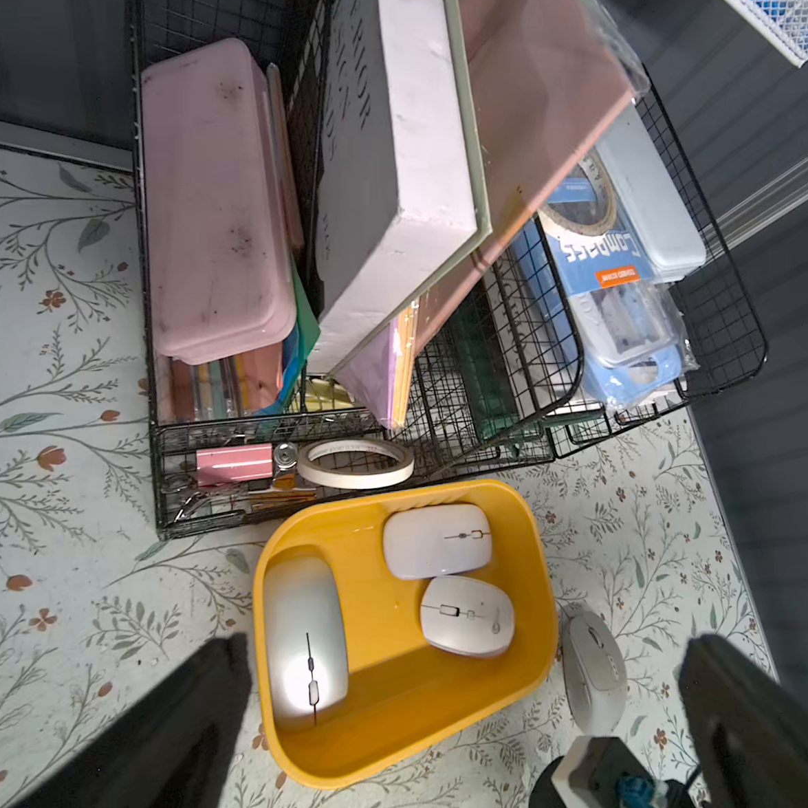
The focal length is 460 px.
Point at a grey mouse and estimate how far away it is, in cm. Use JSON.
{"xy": [301, 596], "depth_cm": 33.7}
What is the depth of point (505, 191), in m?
0.23
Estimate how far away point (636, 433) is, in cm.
63.7
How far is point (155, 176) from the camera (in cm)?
29.8
